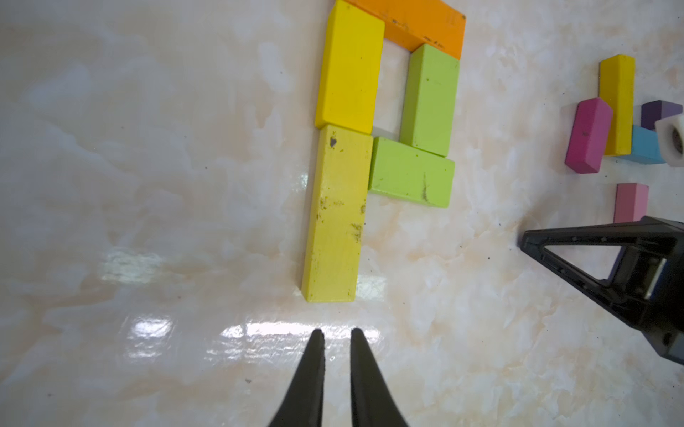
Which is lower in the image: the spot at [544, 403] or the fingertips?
In the image, the spot at [544, 403] appears lower than the fingertips.
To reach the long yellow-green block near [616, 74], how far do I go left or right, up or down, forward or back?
Move 27.3 cm right, 9.2 cm up and 20.3 cm forward.
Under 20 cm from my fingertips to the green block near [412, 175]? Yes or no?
Yes.
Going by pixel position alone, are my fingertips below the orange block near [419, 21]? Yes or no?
Yes.
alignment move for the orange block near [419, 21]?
Just 4.8 cm right and 11.7 cm up.
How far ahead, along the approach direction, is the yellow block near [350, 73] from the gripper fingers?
The yellow block near [350, 73]: 8.2 cm.
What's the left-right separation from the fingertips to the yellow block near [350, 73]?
It comes to 0.6 cm right.
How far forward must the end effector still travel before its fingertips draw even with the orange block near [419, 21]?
11.3 cm in the pointing direction.
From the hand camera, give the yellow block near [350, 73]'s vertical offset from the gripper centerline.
Shift 9.1 cm up to line up.
